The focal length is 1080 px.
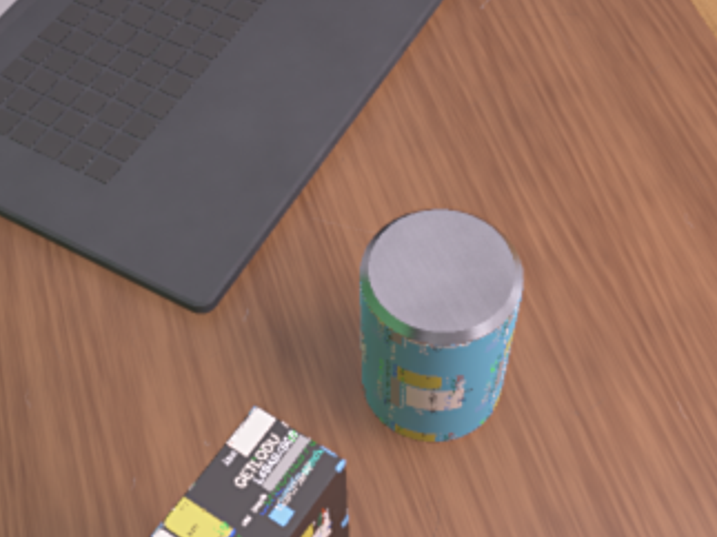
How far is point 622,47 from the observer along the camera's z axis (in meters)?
0.713

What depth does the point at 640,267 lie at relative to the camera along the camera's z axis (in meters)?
0.618

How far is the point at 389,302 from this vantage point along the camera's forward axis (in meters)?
0.478

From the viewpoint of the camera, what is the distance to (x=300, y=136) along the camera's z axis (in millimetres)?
659

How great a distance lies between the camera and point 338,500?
1.268ft

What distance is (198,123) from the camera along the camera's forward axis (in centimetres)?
66.6

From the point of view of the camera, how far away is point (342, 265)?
2.039 feet

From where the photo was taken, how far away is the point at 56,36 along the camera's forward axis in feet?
2.320

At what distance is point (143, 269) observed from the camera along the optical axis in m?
0.607

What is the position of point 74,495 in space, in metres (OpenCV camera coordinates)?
(-0.144, 0.115, 0.547)
